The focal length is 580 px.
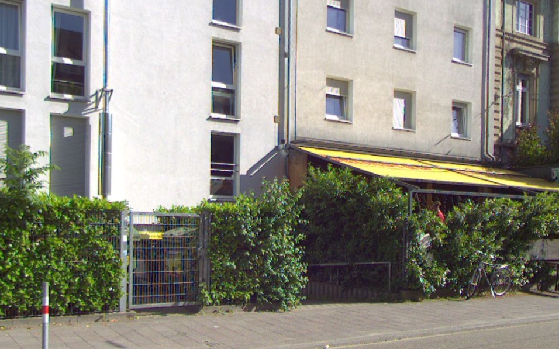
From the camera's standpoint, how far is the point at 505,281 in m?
14.6

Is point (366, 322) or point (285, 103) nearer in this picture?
point (366, 322)

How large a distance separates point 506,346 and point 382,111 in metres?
14.1

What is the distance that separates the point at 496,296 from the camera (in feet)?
44.4

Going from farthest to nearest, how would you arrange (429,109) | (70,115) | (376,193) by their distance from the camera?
1. (429,109)
2. (70,115)
3. (376,193)

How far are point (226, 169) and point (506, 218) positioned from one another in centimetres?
997

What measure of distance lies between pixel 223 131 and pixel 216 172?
356 centimetres

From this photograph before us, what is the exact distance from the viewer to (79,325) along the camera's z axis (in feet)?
27.6

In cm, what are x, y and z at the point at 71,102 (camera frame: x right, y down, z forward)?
(-541, -180, 1478)

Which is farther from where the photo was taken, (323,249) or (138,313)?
(323,249)

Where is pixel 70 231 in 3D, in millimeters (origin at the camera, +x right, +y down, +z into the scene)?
(-3399, 884, 9083)

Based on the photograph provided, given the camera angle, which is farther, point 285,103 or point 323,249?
point 285,103

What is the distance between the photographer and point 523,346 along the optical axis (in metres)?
8.04

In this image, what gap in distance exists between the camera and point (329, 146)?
1874 cm

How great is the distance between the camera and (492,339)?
27.8ft

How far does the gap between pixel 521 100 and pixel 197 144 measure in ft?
55.4

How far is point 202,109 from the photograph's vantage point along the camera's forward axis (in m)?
17.0

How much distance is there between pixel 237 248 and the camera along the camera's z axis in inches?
422

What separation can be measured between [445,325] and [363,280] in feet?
14.1

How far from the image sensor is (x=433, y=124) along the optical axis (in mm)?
22874

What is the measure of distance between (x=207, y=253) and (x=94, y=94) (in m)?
6.94

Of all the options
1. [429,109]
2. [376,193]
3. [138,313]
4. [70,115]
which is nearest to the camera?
[138,313]

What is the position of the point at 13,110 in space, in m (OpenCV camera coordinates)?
(-6.64, -1.54, 14.10)
